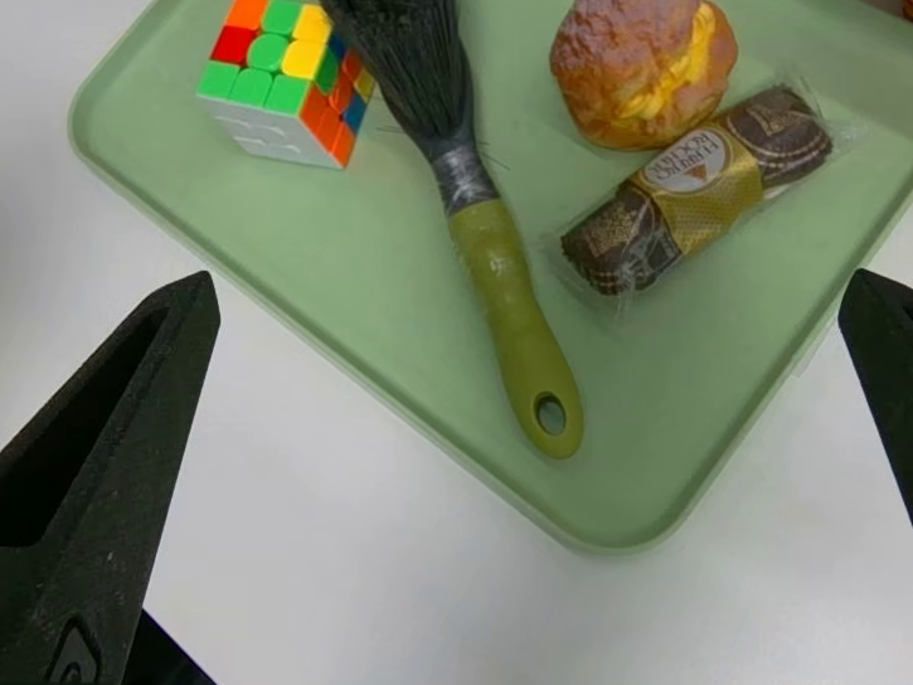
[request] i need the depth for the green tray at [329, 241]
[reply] About 39.6 centimetres
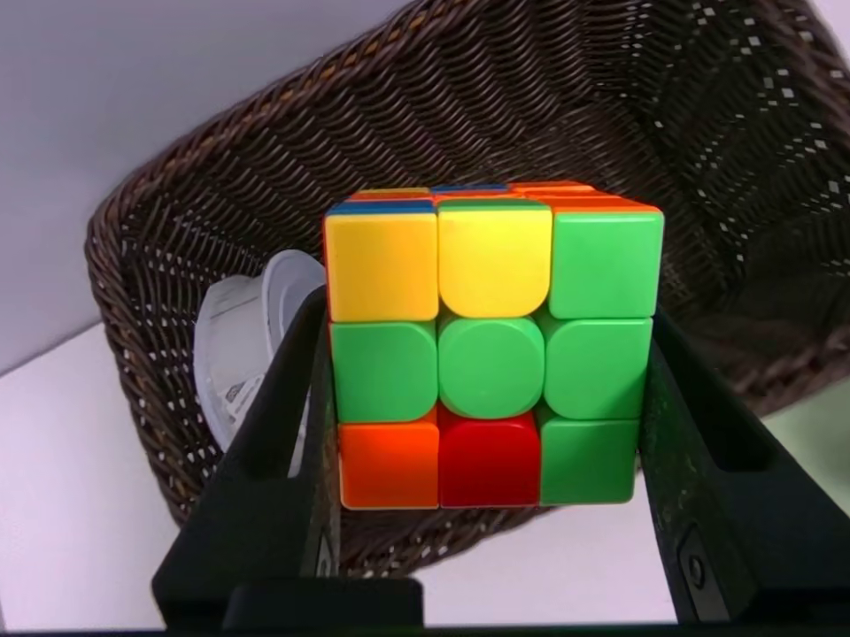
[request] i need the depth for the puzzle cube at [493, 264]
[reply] About 10.2 centimetres
